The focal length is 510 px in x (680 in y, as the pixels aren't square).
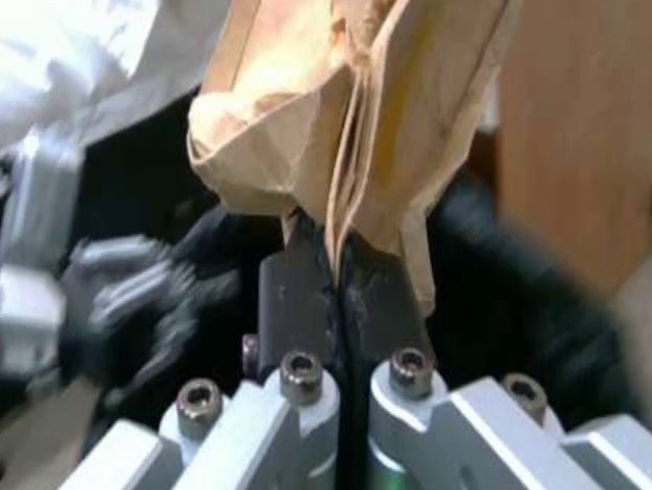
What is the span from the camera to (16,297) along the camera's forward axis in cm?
23.2

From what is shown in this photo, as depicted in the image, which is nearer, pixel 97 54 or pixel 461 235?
pixel 461 235

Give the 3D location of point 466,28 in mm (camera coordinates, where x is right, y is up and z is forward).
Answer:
(35, 42, 134)

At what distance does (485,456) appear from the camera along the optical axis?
0.255 ft

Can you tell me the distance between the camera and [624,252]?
766 millimetres

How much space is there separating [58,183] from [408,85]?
0.19m

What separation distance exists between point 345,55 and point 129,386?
0.20m

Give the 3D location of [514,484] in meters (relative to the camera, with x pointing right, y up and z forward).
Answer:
(0.026, -0.025, 0.073)

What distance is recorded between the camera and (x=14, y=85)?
609 millimetres

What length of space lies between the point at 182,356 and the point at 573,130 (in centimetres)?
53.2

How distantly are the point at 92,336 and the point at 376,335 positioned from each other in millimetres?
186

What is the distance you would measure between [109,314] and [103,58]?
0.51 meters

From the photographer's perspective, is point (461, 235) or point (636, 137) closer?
point (461, 235)

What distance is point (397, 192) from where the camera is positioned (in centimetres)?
13.6

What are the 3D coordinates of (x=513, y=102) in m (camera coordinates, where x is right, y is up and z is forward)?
(0.194, 0.112, 0.552)

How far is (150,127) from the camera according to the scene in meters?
0.78

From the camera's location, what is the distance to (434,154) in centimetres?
13.9

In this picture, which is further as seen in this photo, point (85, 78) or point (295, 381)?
point (85, 78)

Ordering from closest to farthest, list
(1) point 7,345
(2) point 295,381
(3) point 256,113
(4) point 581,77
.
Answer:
(2) point 295,381 → (3) point 256,113 → (1) point 7,345 → (4) point 581,77

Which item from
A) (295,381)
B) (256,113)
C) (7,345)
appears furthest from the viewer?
(7,345)

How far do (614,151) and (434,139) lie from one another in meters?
0.66

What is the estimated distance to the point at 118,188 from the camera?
0.77 meters

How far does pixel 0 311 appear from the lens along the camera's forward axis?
0.23 m
